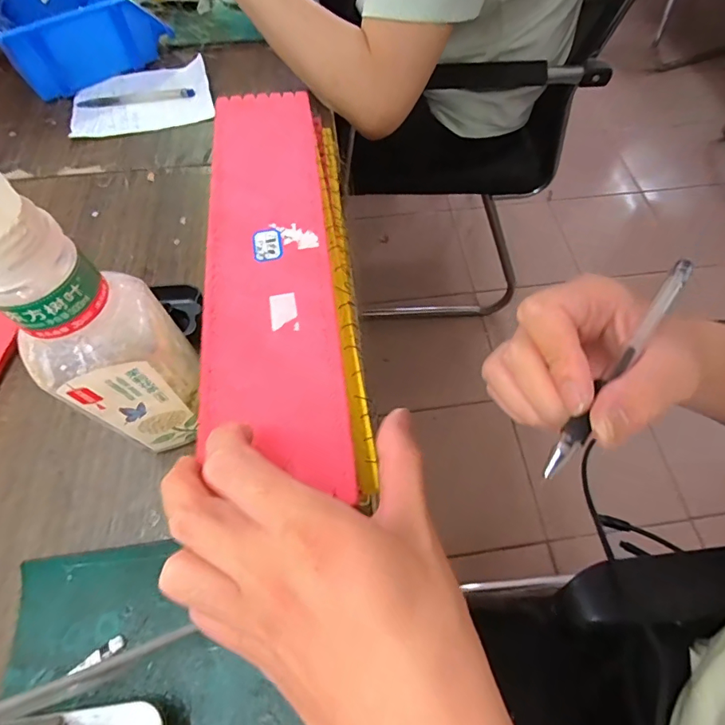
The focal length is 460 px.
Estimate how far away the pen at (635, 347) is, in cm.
20.9
